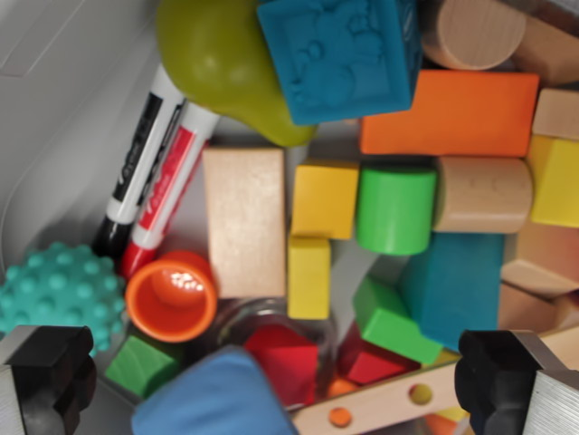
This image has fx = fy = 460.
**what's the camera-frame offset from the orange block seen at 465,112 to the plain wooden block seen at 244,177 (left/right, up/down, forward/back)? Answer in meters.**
Left 0.120 metres, down 0.033 metres, forward 0.010 metres

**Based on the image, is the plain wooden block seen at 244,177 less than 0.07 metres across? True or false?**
True

